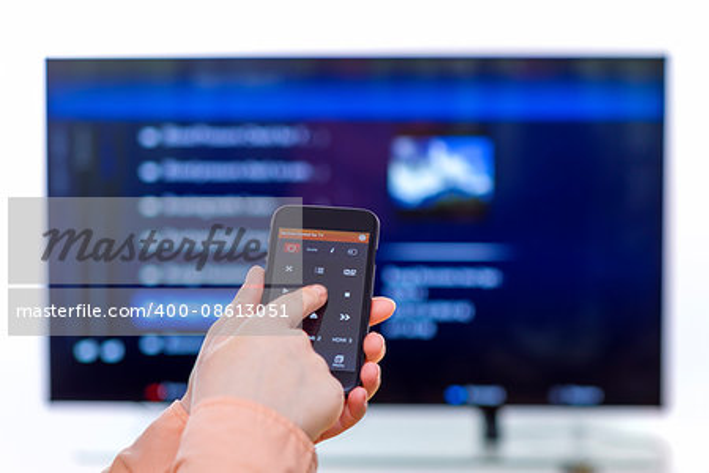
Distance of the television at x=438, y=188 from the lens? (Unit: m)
approx. 2.117 m
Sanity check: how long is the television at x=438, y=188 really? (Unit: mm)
approx. 1080 mm
